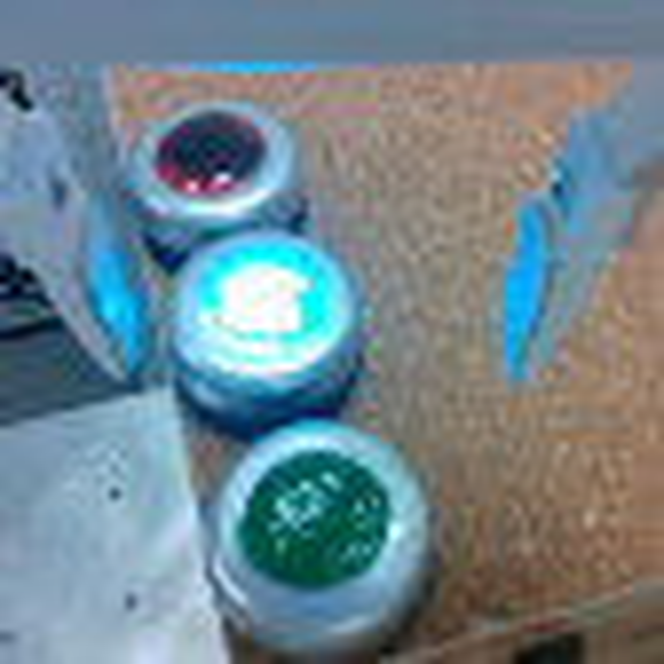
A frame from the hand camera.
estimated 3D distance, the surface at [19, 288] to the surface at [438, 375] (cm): 172
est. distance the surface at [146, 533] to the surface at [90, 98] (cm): 97
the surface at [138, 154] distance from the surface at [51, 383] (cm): 157
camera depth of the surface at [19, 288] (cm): 185
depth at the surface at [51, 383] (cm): 178
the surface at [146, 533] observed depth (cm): 73
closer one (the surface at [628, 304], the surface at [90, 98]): surface at [628, 304]
